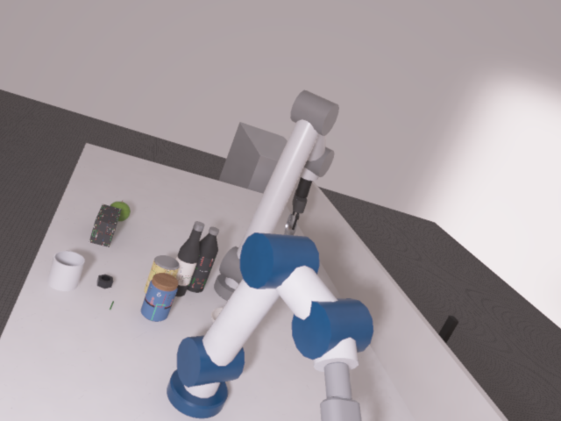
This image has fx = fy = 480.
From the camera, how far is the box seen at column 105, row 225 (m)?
1.50 metres

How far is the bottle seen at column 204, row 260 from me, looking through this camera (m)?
1.44 metres

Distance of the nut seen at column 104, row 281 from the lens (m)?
1.32 metres

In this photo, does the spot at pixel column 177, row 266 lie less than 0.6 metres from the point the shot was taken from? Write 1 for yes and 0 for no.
0

